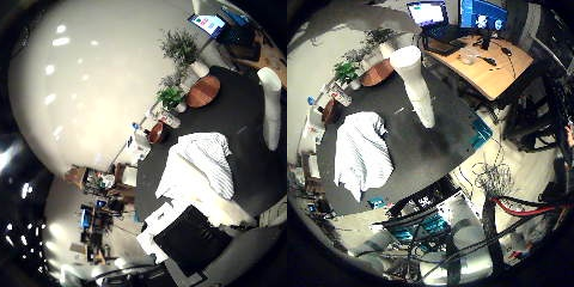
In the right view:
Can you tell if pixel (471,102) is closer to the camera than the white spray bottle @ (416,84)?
No

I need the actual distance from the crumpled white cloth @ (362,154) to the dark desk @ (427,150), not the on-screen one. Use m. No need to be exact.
0.29

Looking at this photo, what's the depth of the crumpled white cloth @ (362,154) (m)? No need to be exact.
0.35

